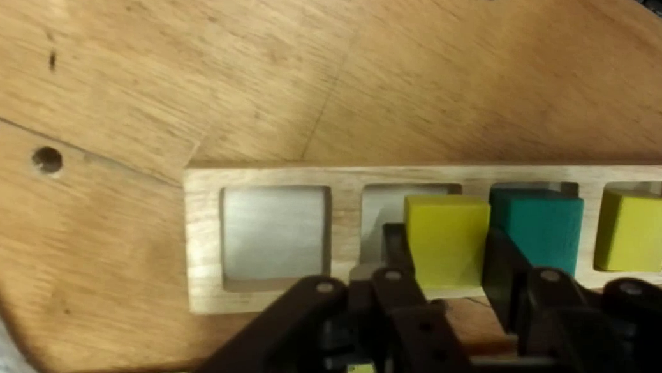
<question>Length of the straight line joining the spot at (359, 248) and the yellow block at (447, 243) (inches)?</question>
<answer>Roughly 1.3 inches</answer>
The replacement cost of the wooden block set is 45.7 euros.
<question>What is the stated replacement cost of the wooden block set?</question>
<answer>The stated replacement cost is 45.7 euros.</answer>
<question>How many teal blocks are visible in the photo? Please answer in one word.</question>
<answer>One</answer>
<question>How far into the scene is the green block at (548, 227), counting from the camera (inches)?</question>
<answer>Roughly 6.6 inches</answer>
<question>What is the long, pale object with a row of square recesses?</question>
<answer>A wooden tray</answer>
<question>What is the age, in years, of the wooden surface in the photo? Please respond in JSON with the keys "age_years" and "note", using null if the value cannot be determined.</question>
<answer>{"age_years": null, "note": "The age of the wooden surface cannot be determined from the photo."}</answer>
